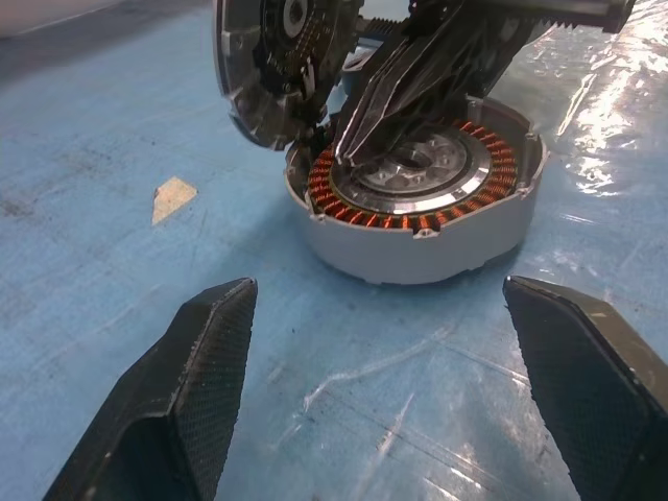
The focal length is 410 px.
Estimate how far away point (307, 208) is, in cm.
13.8
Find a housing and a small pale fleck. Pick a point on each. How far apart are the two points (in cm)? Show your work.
Housing: at (418, 223), depth ≈ 13.4 cm
Small pale fleck: at (172, 198), depth ≈ 20.5 cm
Difference across the image ≈ 11.0 cm
Depth difference = 20.5 - 13.4 = 7.1 cm
Total distance = √(difference across the image² + depth difference²) = √(11.0² + 7.1²) = 13.1 cm
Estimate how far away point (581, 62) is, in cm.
27.3
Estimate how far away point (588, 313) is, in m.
0.07
